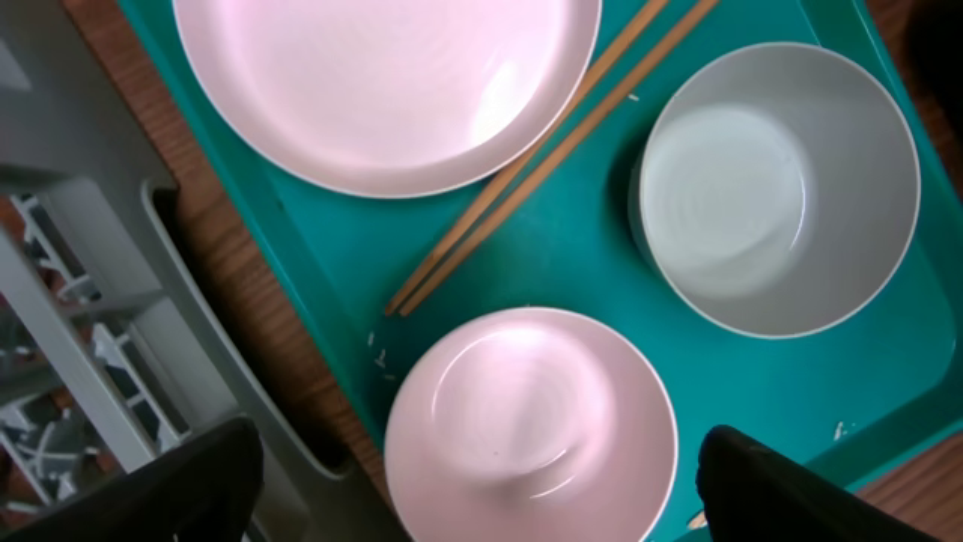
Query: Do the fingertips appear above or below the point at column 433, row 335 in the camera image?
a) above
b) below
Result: b) below
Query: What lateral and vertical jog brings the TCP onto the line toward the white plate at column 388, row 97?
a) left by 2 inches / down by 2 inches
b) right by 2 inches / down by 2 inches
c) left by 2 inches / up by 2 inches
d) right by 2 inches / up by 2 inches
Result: c) left by 2 inches / up by 2 inches
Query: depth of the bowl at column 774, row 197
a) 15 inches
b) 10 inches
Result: b) 10 inches
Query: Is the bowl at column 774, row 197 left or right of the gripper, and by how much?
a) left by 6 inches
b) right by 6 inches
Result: b) right by 6 inches
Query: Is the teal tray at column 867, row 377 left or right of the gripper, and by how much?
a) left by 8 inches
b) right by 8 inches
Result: b) right by 8 inches
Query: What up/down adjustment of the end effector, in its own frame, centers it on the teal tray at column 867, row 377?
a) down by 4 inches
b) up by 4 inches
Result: a) down by 4 inches
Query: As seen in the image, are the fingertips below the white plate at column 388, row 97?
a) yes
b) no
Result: a) yes
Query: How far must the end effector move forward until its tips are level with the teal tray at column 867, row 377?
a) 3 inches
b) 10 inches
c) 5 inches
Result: c) 5 inches
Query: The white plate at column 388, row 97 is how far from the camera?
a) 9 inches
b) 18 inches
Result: a) 9 inches
